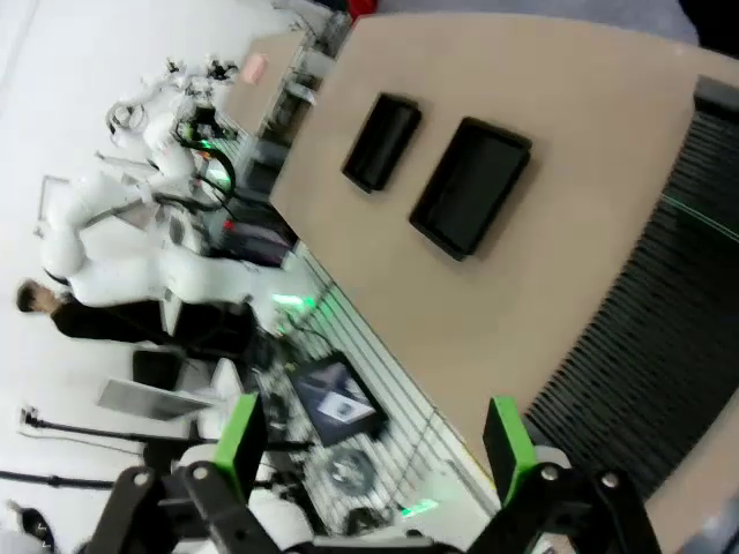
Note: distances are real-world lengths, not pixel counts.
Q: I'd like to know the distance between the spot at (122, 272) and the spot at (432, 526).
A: roughly 89.8 centimeters
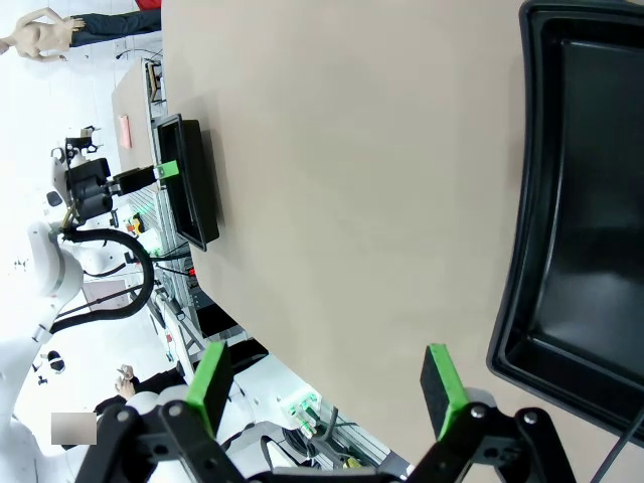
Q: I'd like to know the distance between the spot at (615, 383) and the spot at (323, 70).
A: roughly 29.2 centimeters
